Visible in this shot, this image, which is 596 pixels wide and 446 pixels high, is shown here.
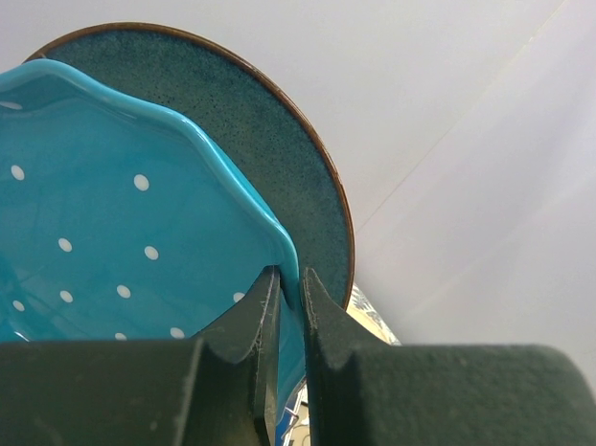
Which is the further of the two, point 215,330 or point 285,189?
point 285,189

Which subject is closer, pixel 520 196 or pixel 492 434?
pixel 492 434

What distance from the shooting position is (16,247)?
0.169m

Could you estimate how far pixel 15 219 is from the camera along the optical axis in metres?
0.163

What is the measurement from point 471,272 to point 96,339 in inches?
30.54

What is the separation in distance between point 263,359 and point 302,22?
395 millimetres

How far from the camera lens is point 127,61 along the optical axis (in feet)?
0.513

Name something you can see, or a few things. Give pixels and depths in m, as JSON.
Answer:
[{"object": "dark teal plate", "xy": [263, 130], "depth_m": 0.157}, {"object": "teal dotted plate", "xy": [119, 216], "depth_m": 0.154}]

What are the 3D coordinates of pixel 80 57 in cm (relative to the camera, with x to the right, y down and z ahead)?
(-9.3, -7.1, 15.9)

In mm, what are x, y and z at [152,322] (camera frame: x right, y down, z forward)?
(-67, 46, 171)

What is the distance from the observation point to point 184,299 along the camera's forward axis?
0.163 metres

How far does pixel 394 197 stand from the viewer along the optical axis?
0.907m

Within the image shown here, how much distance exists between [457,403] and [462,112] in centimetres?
85.2

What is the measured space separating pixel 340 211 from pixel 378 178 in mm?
667

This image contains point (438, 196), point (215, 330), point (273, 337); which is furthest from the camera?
point (438, 196)

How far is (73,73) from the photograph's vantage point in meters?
0.130

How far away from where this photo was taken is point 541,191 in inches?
27.42

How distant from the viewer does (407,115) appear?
67.3cm
